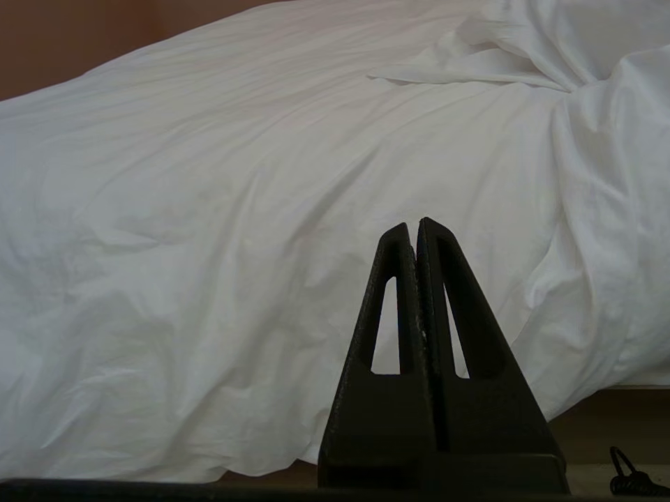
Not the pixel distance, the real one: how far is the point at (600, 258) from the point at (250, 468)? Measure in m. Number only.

0.406

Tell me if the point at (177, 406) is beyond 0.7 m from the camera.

no

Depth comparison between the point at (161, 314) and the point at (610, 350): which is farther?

point at (161, 314)

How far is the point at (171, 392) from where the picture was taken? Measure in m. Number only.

0.456

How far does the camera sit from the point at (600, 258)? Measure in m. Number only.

0.351

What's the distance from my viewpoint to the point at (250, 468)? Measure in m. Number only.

0.489

